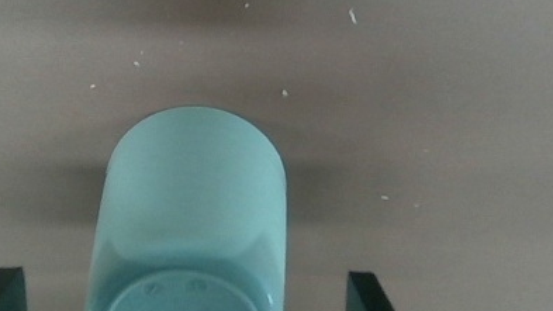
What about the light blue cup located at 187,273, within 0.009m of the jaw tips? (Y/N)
N
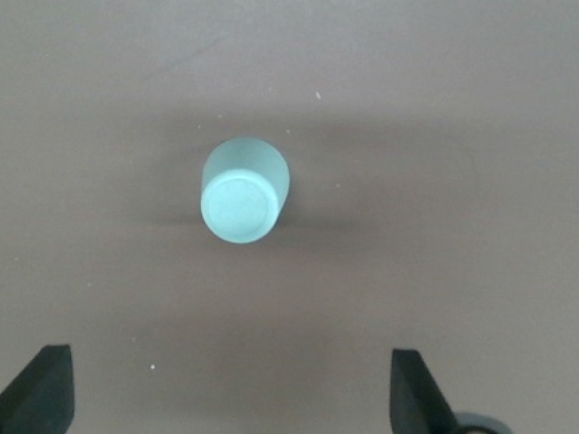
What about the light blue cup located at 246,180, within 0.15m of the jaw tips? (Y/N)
N
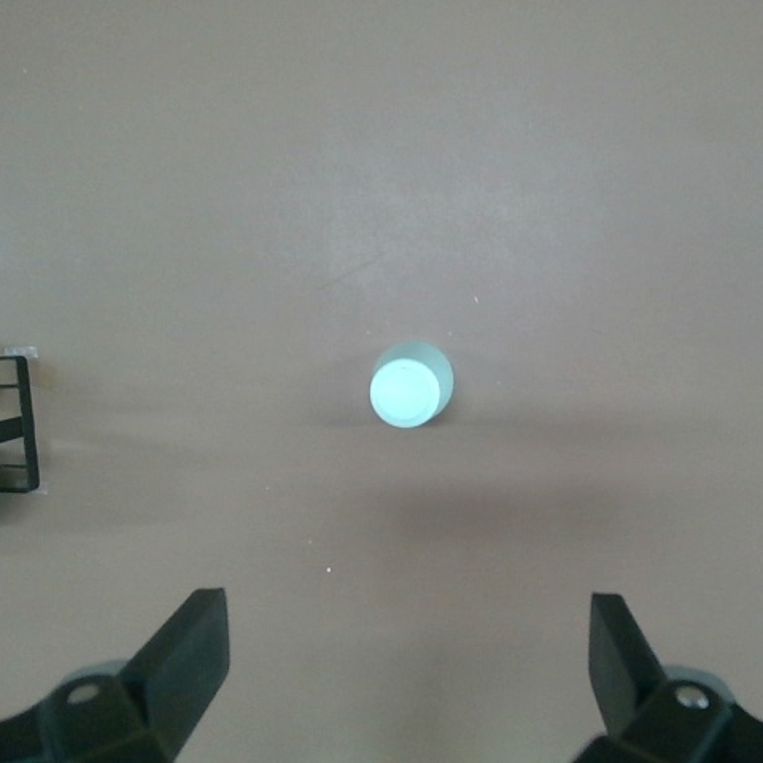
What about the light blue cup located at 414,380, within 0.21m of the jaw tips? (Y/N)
N
